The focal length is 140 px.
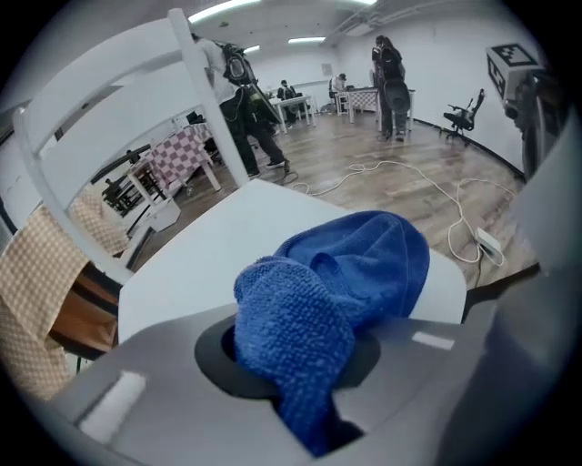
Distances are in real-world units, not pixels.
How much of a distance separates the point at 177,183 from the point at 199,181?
1.980ft

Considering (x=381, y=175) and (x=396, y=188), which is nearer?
(x=396, y=188)

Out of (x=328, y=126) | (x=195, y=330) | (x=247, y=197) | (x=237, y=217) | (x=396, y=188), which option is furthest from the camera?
(x=328, y=126)

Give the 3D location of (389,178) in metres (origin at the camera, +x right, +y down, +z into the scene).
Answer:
(0.797, -0.399, 0.894)

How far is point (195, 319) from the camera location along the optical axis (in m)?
0.12

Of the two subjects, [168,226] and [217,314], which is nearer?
[217,314]

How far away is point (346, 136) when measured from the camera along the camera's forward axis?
1.77 meters

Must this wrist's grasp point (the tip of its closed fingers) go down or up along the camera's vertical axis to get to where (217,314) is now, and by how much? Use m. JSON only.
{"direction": "down", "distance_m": 0.033}

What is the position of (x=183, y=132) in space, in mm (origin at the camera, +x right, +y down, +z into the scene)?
(-968, -904, 927)

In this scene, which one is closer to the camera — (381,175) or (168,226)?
(381,175)

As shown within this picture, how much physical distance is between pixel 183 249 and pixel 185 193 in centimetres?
216.0

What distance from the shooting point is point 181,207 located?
56.72 inches

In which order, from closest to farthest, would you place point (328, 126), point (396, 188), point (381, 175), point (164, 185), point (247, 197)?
point (247, 197)
point (396, 188)
point (381, 175)
point (164, 185)
point (328, 126)

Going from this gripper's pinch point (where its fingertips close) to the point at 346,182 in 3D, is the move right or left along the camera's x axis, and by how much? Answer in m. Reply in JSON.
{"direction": "right", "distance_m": 0.439}

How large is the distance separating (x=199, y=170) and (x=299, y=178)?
2469 millimetres

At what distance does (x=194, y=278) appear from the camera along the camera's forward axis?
0.15 meters

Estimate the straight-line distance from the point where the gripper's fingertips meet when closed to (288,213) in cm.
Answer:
11.5

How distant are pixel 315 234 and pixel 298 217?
2.43 inches

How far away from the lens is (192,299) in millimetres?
133

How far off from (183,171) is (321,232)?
5.423 feet

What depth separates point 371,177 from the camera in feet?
3.14

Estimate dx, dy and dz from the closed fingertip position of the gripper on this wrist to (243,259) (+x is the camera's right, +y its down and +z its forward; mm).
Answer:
(-61, -17, 48)

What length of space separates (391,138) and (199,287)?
8.117 feet

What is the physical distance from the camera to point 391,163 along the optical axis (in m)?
1.04

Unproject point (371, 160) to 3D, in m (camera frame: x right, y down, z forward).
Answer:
(0.814, -0.673, 1.132)

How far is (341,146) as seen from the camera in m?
1.50

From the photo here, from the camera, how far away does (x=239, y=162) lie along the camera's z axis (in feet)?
0.88
